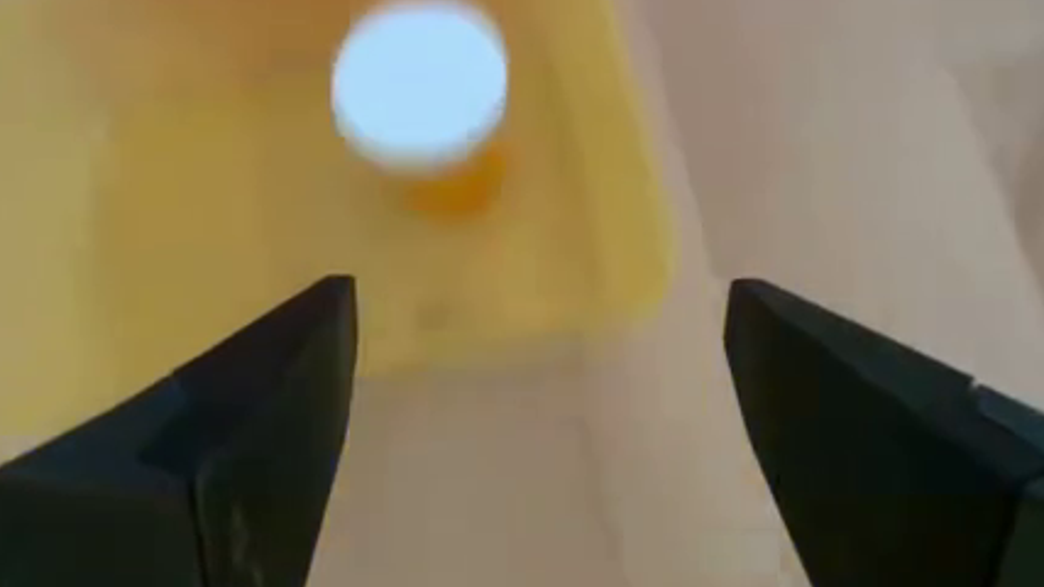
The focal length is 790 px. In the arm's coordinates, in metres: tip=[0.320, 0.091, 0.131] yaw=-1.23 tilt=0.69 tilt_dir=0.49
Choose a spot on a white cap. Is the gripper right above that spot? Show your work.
White cap: pixel (421, 79)
Going straight down, the gripper lands at: (552, 391)
Error right in the picture ≈ -0.029 m
Error up in the picture ≈ 0.071 m
Picture right, in the arm's axes = (cos(yaw), sin(yaw)) = (cos(-1.23), sin(-1.23)) = (0.334, -0.942)
Picture up, in the arm's axes = (-sin(yaw), cos(yaw)) = (0.942, 0.334)
Move = error right * picture right + error up * picture up = -0.029 * (0.334, -0.942) + 0.071 * (0.942, 0.334) = (0.057, 0.051) m
Target = tip + move = (0.320, 0.091) + (0.057, 0.051) = (0.377, 0.142) m
Distance to move = sqrt(0.057^2 + 0.051^2) = 0.076 m
Lined up (within 0.02 m)? 0.076 >= 0.02, so no
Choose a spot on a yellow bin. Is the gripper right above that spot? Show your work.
Yellow bin: pixel (155, 189)
Going straight down, the gripper lands at: (552, 391)
Error right in the picture ≈ -0.132 m
Error up in the picture ≈ 0.067 m
Picture right, in the arm's axes = (cos(yaw), sin(yaw)) = (cos(-1.23), sin(-1.23)) = (0.334, -0.942)
Picture up, in the arm's axes = (-sin(yaw), cos(yaw)) = (0.942, 0.334)
Move = error right * picture right + error up * picture up = -0.132 * (0.334, -0.942) + 0.067 * (0.942, 0.334) = (0.019, 0.147) m
Target = tip + move = (0.320, 0.091) + (0.019, 0.147) = (0.339, 0.238) m
Distance to move = sqrt(0.019^2 + 0.147^2) = 0.148 m
Lined up (within 0.02 m)? 0.148 >= 0.02, so no
